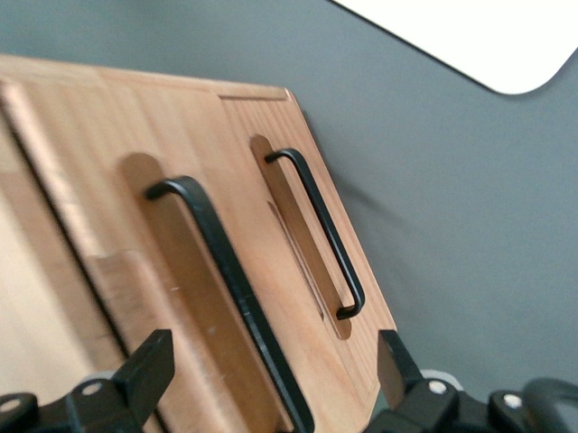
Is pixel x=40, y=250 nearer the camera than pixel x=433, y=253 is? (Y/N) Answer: Y.
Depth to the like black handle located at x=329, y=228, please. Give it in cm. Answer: 30.6 cm.
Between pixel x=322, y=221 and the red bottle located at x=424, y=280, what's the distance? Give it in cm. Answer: Red bottle not found.
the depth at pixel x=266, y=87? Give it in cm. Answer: 37.3 cm.
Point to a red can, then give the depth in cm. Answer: No red can in this image.
